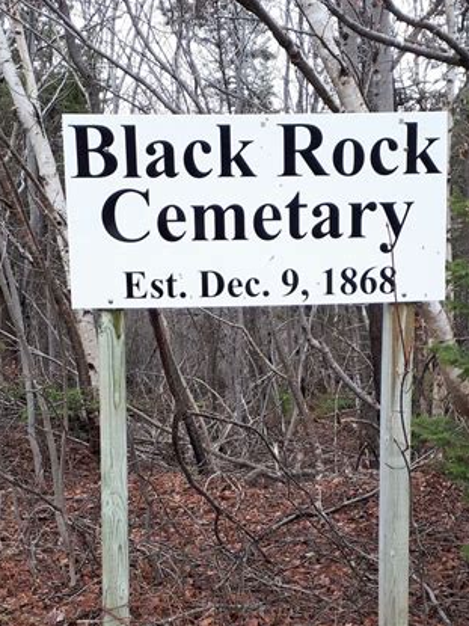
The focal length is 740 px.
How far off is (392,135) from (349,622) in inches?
98.5

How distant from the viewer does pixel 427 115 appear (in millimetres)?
3347

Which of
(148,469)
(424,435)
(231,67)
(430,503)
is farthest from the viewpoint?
(231,67)

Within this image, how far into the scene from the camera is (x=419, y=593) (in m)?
4.09

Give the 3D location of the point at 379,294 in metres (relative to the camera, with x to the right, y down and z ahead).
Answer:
(0.65, -0.08, 3.35)

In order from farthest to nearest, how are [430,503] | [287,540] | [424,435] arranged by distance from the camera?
[430,503] → [287,540] → [424,435]

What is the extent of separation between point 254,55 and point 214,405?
5.02 metres

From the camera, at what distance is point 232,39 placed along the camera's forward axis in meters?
9.60

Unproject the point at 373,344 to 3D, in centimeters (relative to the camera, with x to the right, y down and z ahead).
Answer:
(121, 28, 642)

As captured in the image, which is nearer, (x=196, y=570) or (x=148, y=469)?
(x=196, y=570)

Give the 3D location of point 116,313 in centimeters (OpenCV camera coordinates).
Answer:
(-53, 0, 337)

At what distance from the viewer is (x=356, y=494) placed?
19.8 ft

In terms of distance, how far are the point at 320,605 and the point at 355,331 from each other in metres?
6.42

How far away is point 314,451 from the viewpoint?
7.55 m

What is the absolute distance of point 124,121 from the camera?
3.26 m

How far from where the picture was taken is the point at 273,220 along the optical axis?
130 inches

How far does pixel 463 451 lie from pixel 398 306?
950 mm

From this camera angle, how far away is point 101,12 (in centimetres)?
893

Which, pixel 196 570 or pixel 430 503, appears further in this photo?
pixel 430 503

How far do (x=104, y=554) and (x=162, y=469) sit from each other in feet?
12.3

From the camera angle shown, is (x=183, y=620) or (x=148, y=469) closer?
(x=183, y=620)

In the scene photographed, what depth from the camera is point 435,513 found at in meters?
5.50

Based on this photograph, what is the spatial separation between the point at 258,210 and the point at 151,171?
49cm
